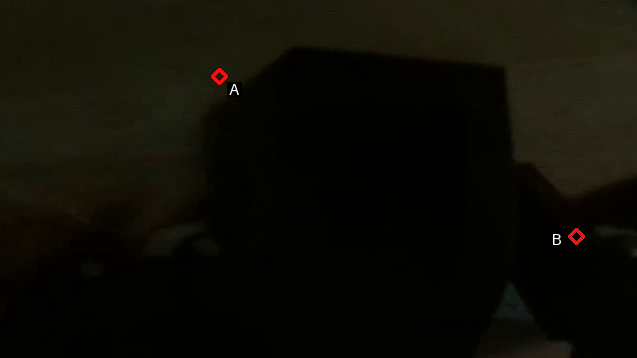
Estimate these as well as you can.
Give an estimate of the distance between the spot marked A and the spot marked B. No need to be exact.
It comes to 8 centimetres.
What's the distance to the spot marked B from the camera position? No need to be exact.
Depth: 14 centimetres.
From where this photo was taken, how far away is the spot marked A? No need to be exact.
About 16 centimetres from the camera.
